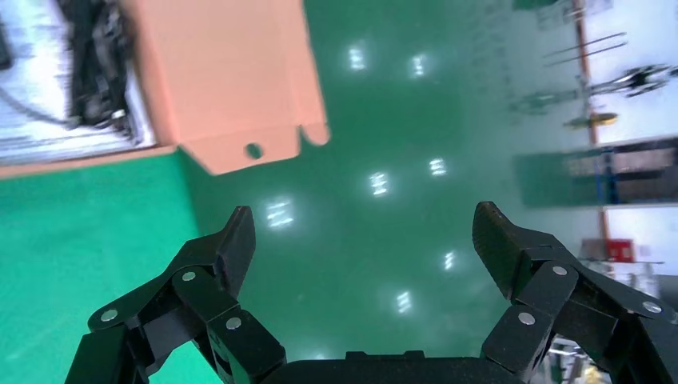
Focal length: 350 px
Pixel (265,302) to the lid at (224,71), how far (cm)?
Roughly 30.9cm

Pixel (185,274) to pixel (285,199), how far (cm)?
Roughly 40.9cm

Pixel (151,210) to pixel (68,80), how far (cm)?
Roughly 15.9cm

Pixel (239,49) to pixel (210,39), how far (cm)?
Roughly 3.7cm

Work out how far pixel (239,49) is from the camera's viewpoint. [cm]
Roughly 43.9cm

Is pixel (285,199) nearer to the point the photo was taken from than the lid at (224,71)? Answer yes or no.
No

